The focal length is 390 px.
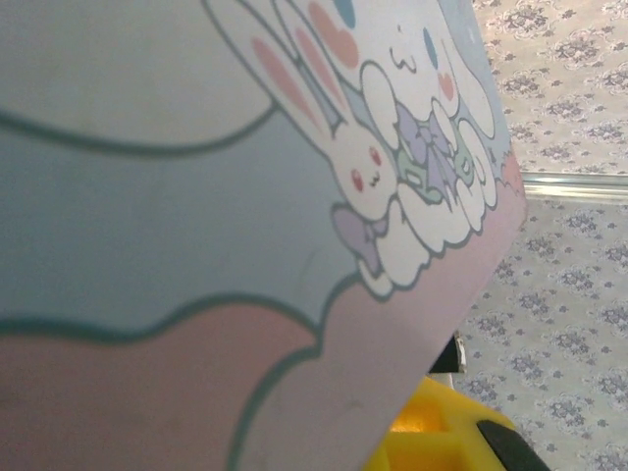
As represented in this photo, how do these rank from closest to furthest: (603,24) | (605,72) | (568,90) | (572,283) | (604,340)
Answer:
(603,24)
(605,72)
(568,90)
(604,340)
(572,283)

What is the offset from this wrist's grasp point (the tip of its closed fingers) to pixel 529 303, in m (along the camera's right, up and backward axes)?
(0.391, -0.091, -0.619)

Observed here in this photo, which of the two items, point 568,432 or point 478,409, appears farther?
point 568,432

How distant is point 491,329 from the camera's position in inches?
28.26

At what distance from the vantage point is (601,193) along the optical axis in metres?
0.73

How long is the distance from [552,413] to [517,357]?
0.10 meters

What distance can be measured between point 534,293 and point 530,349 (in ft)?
0.34

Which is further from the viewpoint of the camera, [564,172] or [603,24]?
[564,172]

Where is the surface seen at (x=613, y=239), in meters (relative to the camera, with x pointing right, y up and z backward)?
(0.543, -0.007, -0.700)

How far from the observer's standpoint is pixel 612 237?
2.304ft

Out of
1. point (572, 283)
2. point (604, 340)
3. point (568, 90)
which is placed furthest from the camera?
point (572, 283)

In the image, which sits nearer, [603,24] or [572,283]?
[603,24]

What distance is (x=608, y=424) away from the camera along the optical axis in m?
0.60

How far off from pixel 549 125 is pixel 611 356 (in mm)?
401

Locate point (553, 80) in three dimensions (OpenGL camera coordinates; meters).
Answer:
(0.353, 0.233, -0.572)

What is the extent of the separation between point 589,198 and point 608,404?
0.38 metres

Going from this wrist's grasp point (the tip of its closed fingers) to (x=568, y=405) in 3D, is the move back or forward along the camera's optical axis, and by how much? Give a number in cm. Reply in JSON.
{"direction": "forward", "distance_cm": 53.1}

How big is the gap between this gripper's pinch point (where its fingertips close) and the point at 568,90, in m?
0.67

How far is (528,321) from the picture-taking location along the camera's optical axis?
70.0 cm

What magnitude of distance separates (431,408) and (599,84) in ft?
2.22

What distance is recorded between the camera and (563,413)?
2.041ft

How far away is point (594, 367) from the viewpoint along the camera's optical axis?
2.077 feet

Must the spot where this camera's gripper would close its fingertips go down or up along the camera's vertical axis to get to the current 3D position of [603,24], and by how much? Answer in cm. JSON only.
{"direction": "up", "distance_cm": 30.1}

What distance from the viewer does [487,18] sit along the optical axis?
51.2cm

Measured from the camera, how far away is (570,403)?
2.049 feet

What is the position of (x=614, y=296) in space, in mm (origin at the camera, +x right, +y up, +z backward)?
(516, -106, -663)

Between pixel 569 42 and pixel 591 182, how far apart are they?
33.3 cm
